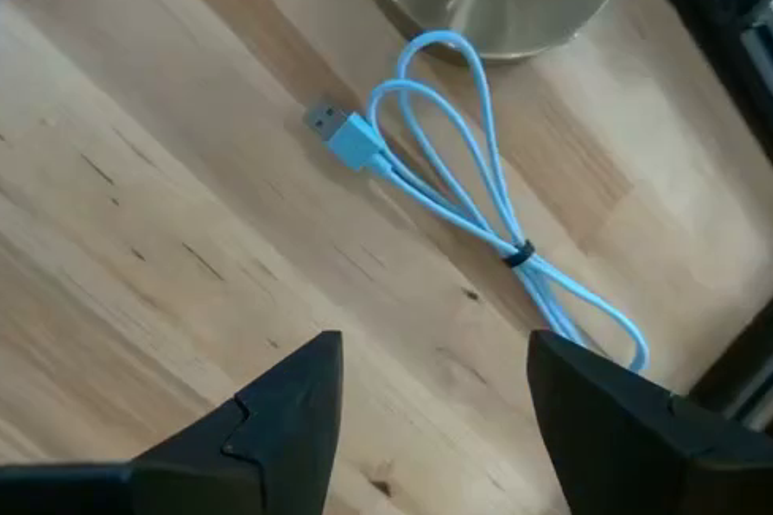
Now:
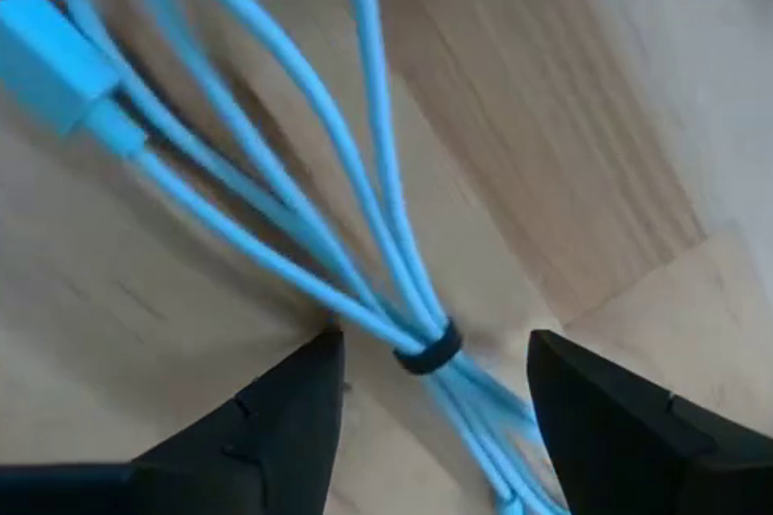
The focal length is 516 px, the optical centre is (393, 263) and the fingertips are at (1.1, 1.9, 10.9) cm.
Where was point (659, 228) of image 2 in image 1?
[610, 185]
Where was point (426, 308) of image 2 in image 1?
[516, 231]
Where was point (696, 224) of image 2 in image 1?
[626, 180]
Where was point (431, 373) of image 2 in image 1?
[518, 265]
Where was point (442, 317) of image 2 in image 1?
[524, 237]
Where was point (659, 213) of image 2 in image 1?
[607, 176]
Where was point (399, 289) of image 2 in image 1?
[503, 222]
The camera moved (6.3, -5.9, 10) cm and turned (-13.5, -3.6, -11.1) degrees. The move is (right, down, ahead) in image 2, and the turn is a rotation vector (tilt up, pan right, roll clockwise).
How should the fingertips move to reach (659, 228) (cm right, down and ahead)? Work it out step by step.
In image 1: (610, 185)
Lens distortion: small
Corrected for the turn = (610, 185) rotated by (13.5, 3.6, 11.1) degrees = (688, 102)
Parallax in y = 102 − 228 = -126 px
Pixels from centre = 102 − 263 = -161 px
Depth = (focal length × move down − pixels from centre × move ahead) / parallax = (516 × (-5.9) − (-161) × 10) / (-126) = (-3044.4 − (-1610)) / (-126) = -1434.4 / (-126) = 11.4 cm
Right of the camera = (x − centre x) × depth / focal length = (659 − 393) × 11.4 / 516 = 5.9 cm
Down from the camera = (y − centre y) × depth / focal length = (228 − 263) × 11.4 / 516 = -0.8 cm
From the fingertips = (right, down, depth) − fingertips = (5.9, -0.8, 11.4) − (1.1, 1.9, 10.9) = (4.8, -2.7, 0.5) cm
Is that point where the fingertips would close? no
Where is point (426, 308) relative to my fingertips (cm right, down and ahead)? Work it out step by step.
In image 1: (516, 231)
Lens distortion: small
Corrected for the turn = (516, 231) rotated by (13.5, 3.6, 11.1) degrees = (573, 133)
Parallax in y = 133 − 308 = -175 px
Pixels from centre = 133 − 263 = -130 px
Depth = (focal length × move down − pixels from centre × move ahead) / parallax = (516 × (-5.9) − (-130) × 10) / (-175) = (-3044.4 − (-1300)) / (-175) = -1744.4 / (-175) = 10.0 cm
Right of the camera = (x − centre x) × depth / focal length = (426 − 393) × 10.0 / 516 = 0.6 cm
Down from the camera = (y − centre y) × depth / focal length = (308 − 263) × 10.0 / 516 = 0.9 cm
From the fingertips = (right, down, depth) − fingertips = (0.6, 0.9, 10.0) − (1.1, 1.9, 10.9) = (-0.5, -1.0, -0.9) cm
Is that point where the fingertips would close? maybe
